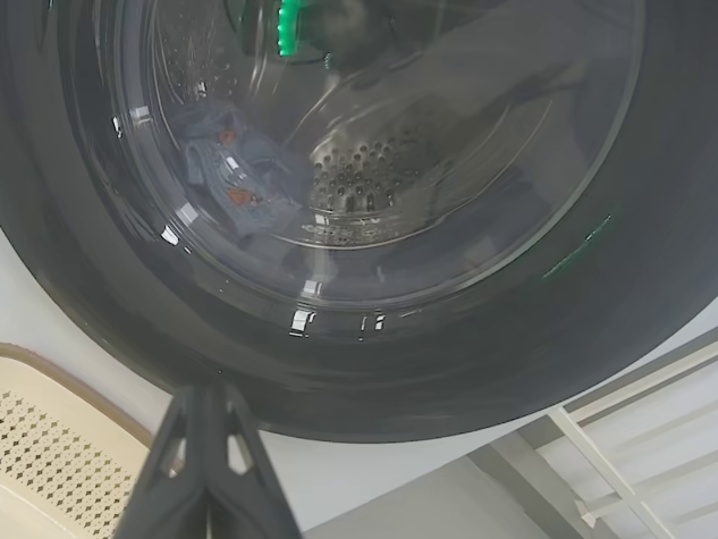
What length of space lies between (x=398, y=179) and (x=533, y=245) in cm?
9.4

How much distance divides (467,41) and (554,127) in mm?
72

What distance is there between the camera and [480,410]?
1.360 ft

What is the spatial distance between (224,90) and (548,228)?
0.223 metres

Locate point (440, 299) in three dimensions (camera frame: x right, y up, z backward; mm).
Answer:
(54, -22, -403)

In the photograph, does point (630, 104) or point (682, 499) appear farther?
point (682, 499)

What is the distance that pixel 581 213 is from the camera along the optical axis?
1.235 ft

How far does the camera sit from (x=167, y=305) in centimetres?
37.6

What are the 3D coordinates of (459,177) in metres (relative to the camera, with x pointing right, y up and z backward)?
(0.062, 0.057, -0.391)

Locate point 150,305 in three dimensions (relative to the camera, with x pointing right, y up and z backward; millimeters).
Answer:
(-145, -25, -373)

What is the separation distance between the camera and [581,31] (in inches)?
13.54

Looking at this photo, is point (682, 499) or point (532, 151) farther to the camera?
point (682, 499)

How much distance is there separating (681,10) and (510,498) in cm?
152.0

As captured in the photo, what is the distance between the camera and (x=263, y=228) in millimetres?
427

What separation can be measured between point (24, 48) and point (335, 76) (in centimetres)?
18.7

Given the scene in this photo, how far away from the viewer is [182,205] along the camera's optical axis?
390mm

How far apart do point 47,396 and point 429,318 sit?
1.075ft

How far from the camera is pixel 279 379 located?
0.405 metres

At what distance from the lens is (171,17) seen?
13.61 inches

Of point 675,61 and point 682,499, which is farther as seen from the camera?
point 682,499

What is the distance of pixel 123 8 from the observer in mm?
337
